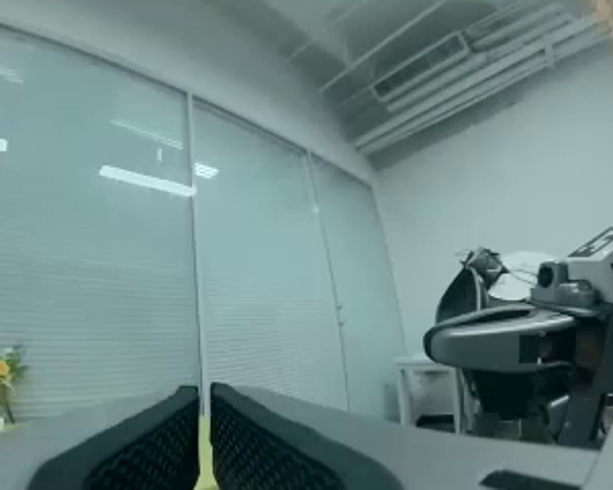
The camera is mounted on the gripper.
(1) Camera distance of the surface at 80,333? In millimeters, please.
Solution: around 793 millimeters
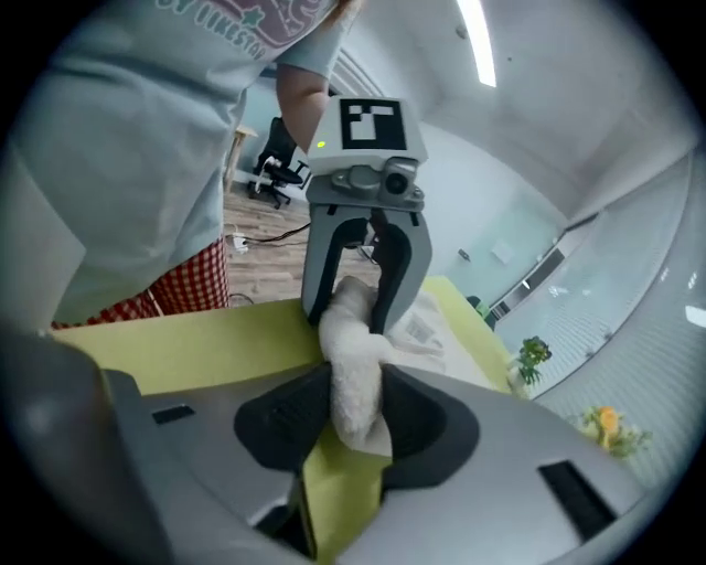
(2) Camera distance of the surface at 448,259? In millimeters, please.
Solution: around 2258 millimeters
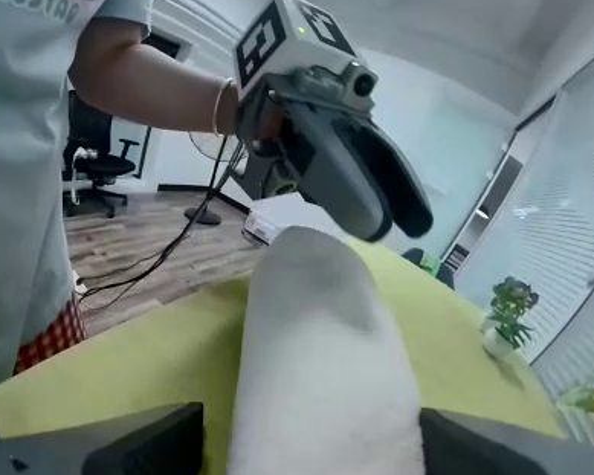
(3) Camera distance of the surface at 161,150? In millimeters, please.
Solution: around 2561 millimeters
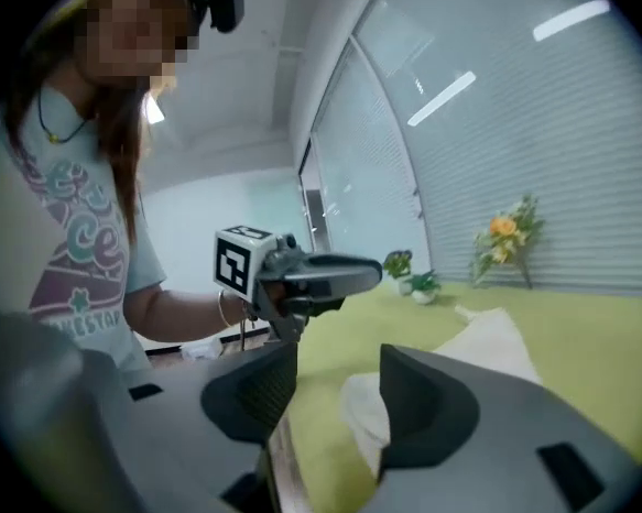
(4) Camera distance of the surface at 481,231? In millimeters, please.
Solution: around 370 millimeters
